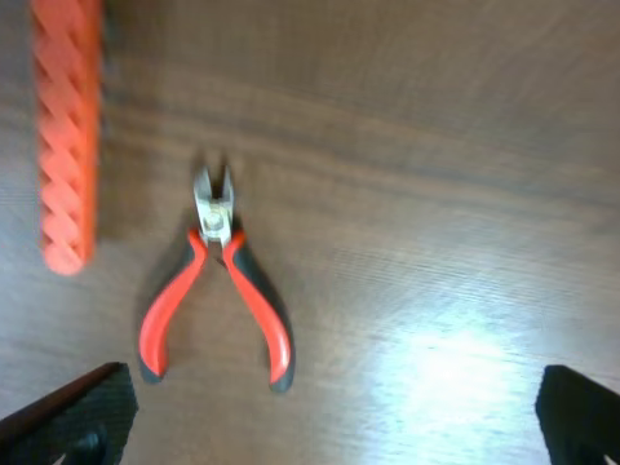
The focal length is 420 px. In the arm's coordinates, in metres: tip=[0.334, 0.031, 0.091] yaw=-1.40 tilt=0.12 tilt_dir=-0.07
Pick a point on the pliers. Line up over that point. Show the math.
Pliers: pixel (218, 230)
Spot straight below the gripper: (325, 241)
Gap right in the picture ≈ -0.045 m
Gap up in the picture ≈ 0.009 m
Picture right, in the arm's axes = (cos(yaw), sin(yaw)) = (cos(-1.40), sin(-1.40)) = (0.170, -0.985)
Picture up, in the arm's axes = (-sin(yaw), cos(yaw)) = (0.985, 0.170)
Move = gap right × picture right + gap up × picture up = -0.045 × (0.170, -0.985) + 0.009 × (0.985, 0.170) = (0.001, 0.046) m
New position = tip + move = (0.334, 0.031) + (0.001, 0.046) = (0.335, 0.077) m
Length of the move = √(0.001² + 0.046²) = 0.046 m
Already lined up (within 0.02 m)? 0.046 ≥ 0.02, so no
